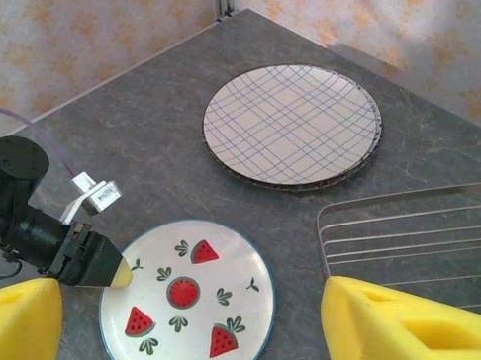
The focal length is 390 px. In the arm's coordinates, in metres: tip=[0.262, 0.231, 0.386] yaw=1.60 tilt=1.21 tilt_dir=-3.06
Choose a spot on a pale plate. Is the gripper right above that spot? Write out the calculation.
Pale plate: pixel (169, 358)
Spot straight below the gripper: below the picture
Error right in the picture ≈ -0.074 m
Error up in the picture ≈ 0.080 m
Picture right, in the arm's axes = (cos(yaw), sin(yaw)) = (cos(1.60), sin(1.60)) = (-0.029, 1.000)
Picture up, in the arm's axes = (-sin(yaw), cos(yaw)) = (-1.000, -0.029)
Move = error right · picture right + error up · picture up = -0.074 · (-0.029, 1.000) + 0.080 · (-1.000, -0.029) = (-0.078, -0.076) m
Goal = tip + move = (0.262, 0.231) + (-0.078, -0.076) = (0.184, 0.155) m
Length of the move = √((-0.078)² + (-0.076)²) = 0.109 m
Lined up (within 0.02 m)? 0.109 ≥ 0.02, so no
